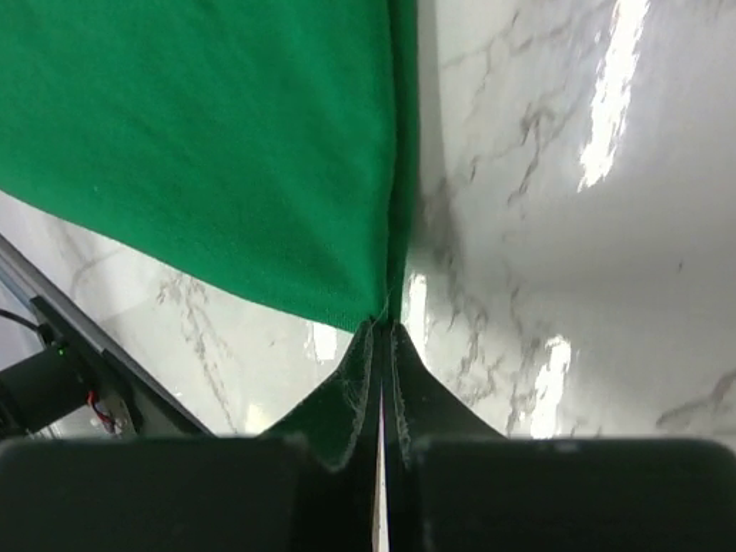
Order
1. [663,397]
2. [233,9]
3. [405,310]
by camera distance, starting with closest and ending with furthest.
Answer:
1. [663,397]
2. [233,9]
3. [405,310]

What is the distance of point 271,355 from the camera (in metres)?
0.253

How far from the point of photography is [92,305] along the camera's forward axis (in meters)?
0.445

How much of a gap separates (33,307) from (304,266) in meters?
0.519

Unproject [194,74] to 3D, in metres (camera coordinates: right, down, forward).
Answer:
(-0.052, -0.061, 0.167)

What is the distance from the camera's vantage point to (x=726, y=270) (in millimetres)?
100

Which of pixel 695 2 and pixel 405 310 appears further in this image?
pixel 405 310

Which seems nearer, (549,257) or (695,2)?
(695,2)

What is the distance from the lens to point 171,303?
1.030 ft

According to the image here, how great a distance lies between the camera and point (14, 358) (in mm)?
802

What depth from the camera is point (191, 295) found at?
0.946 ft

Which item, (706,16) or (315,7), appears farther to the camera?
(315,7)

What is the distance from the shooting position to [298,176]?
0.153 m

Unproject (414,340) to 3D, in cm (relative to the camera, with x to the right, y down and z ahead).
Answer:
(1.5, 2.0, 17.4)

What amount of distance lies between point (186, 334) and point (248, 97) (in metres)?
0.197

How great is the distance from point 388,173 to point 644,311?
0.221ft

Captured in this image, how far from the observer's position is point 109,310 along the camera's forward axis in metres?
0.415

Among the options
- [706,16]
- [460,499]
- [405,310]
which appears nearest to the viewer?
[460,499]

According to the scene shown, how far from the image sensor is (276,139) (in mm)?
154

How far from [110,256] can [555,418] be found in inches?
11.89

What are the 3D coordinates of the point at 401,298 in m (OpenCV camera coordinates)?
(0.009, 0.006, 0.156)

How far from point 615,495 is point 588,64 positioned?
3.59 inches

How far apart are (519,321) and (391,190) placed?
0.157 ft
